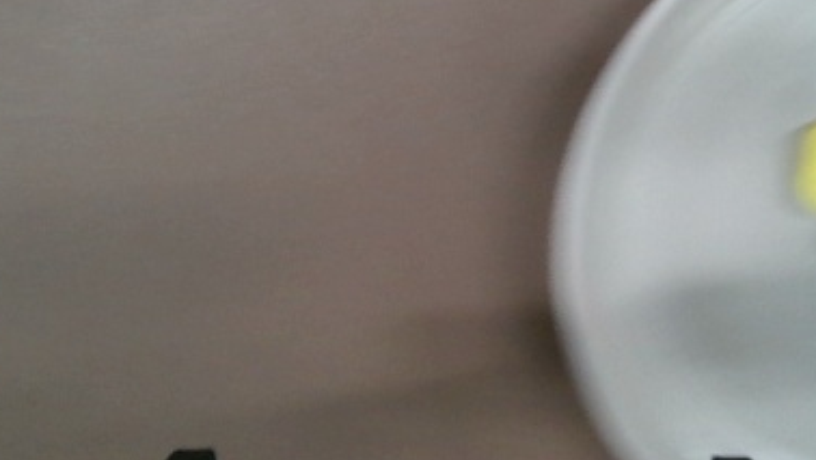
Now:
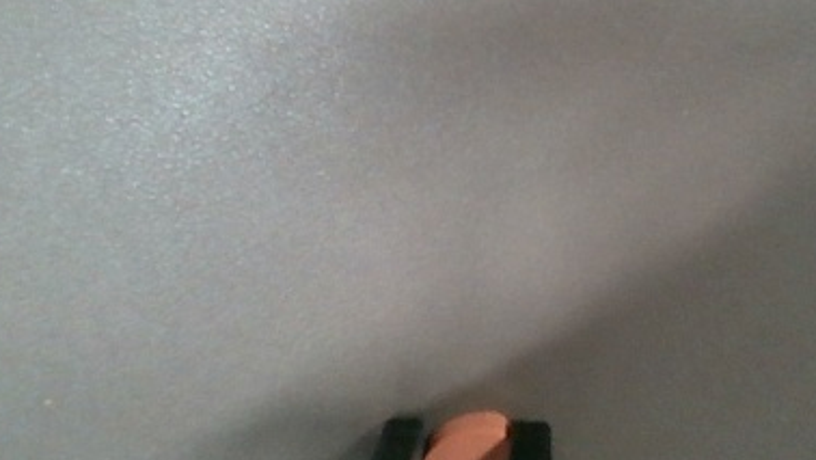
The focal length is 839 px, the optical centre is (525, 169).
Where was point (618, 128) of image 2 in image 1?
[25, 218]
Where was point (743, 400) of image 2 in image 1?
[66, 393]
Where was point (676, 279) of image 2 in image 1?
[41, 312]
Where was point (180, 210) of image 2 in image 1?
out of view
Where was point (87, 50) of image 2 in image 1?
out of view
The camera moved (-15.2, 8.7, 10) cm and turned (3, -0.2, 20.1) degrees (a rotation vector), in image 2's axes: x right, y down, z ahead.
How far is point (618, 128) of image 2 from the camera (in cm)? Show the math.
In image 1: (25, 218)
Lens distortion: small
Corrected for the turn = (25, 218) rotated by (-3, 0.2, -20.1) degrees = (79, 431)
Parallax in x = 79 − 618 = -539 px
Pixels from centre = 79 − 525 = -446 px
Depth = (focal length × move right − pixels from centre × move ahead) ÷ parallax = (839 × (-15.2) − (-446) × 10) ÷ (-539) = (-12752.8 − (-4460)) ÷ (-539) = -8292.8 ÷ (-539) = 15.4 cm
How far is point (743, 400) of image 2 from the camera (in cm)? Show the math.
In image 1: (66, 393)
Lens distortion: small
Corrected for the turn = (66, 393) rotated by (-3, 0.2, -20.1) degrees = (175, 587)
Parallax in x = 175 − 743 = -568 px
Pixels from centre = 175 − 525 = -350 px
Depth = (focal length × move right − pixels from centre × move ahead) ÷ parallax = (839 × (-15.2) − (-350) × 10) ÷ (-568) = (-12752.8 − (-3500)) ÷ (-568) = -9252.8 ÷ (-568) = 16.3 cm
